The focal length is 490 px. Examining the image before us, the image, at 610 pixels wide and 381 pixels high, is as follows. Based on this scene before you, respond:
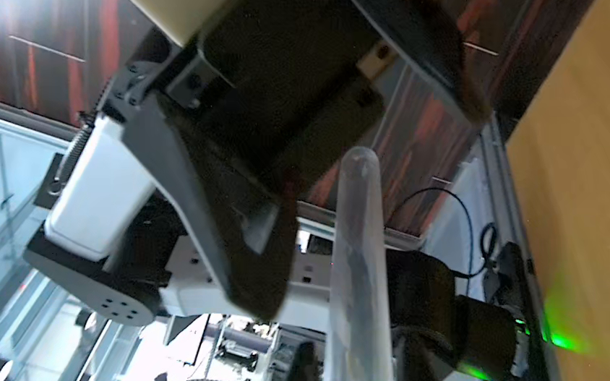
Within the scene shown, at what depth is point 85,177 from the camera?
367 millimetres

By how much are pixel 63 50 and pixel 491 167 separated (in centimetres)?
64.9

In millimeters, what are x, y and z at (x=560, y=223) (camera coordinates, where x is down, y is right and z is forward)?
(29, 249, 464)

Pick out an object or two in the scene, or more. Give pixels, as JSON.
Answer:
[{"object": "clear tube", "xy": [358, 298]}]

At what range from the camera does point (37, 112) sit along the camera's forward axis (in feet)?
2.76

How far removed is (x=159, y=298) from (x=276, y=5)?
14.11 inches

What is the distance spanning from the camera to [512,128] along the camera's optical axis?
0.66 meters

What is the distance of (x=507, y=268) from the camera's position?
527 mm

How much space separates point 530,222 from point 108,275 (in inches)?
16.32

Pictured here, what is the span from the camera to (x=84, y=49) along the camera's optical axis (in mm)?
734

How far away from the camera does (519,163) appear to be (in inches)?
22.48

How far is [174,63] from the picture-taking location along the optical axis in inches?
6.29

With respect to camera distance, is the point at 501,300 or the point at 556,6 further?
the point at 556,6

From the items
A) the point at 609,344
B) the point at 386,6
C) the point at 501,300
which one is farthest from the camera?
the point at 501,300

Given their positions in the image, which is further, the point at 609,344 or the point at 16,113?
the point at 16,113

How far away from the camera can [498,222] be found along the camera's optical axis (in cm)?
58.9

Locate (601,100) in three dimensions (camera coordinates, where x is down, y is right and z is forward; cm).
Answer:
(-7.9, 28.3, 43.2)

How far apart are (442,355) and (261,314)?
1.146ft
